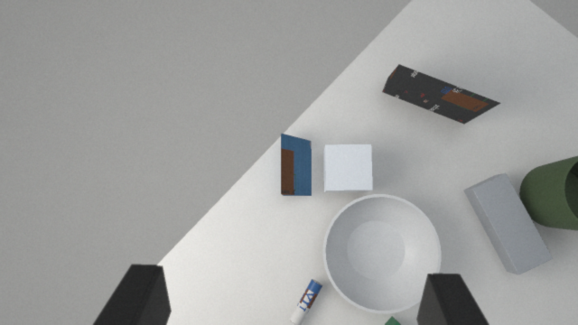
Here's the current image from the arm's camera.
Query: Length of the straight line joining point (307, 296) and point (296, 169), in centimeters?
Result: 14.0
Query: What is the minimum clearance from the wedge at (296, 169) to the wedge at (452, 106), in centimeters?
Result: 10.3
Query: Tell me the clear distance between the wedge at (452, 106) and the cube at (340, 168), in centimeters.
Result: 7.5
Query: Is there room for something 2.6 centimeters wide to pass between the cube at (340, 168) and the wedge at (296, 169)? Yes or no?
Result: No.
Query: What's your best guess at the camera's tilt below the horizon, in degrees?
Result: 82
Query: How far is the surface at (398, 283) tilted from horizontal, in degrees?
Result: 41
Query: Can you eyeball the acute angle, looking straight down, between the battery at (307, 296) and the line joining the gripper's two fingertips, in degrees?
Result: 61
